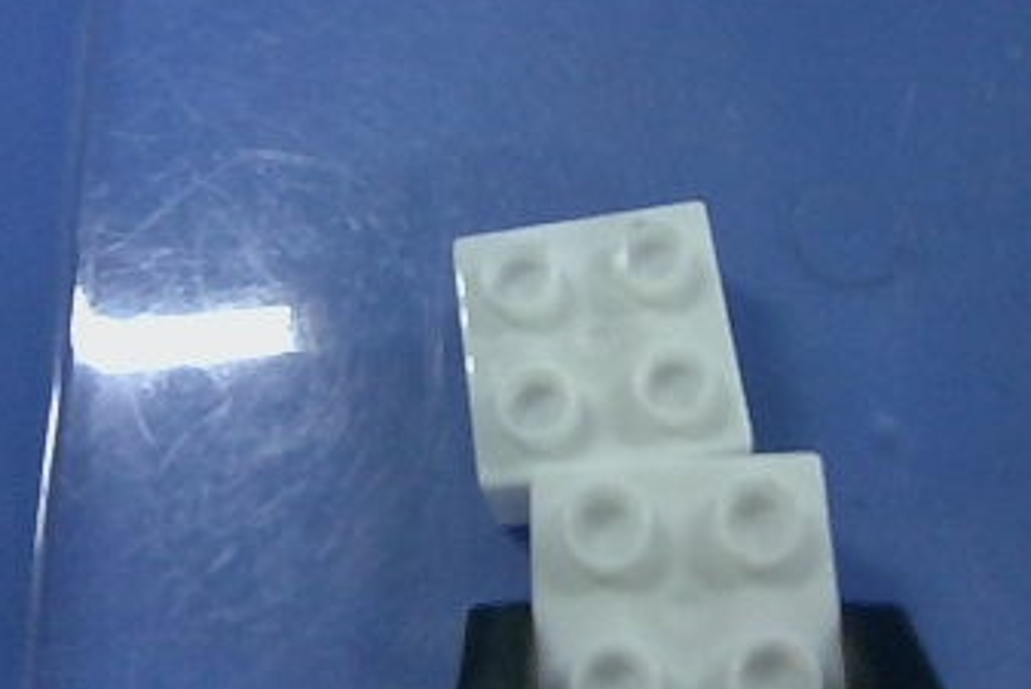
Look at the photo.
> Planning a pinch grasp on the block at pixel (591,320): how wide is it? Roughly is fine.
I'd estimate 3 cm.
